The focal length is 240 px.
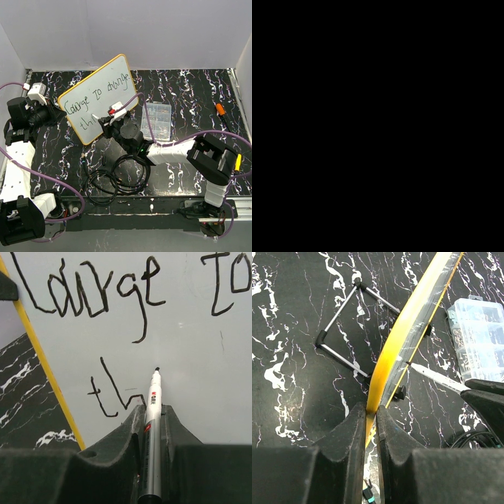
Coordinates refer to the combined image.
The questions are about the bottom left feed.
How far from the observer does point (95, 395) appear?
23.3 centimetres

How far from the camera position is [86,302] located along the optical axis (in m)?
0.190

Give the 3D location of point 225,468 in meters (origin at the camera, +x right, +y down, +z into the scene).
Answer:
(0.013, 0.012, 0.030)

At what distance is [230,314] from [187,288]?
0.040 meters

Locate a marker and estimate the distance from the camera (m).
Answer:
[154,391], 0.176 m

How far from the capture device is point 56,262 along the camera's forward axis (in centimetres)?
17.8

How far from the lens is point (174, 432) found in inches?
3.64

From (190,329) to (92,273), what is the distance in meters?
0.085

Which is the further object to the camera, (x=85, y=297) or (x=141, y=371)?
(x=141, y=371)

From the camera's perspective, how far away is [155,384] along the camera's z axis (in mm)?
185

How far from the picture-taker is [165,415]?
0.117 metres

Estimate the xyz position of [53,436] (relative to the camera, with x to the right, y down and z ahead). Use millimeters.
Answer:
(-101, 83, 357)

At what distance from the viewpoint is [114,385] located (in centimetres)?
22.5

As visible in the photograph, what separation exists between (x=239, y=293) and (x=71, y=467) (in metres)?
0.184

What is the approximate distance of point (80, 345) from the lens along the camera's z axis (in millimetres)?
209

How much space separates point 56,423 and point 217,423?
0.238 metres

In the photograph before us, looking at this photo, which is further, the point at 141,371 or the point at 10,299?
the point at 141,371

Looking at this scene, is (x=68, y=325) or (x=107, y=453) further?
(x=68, y=325)
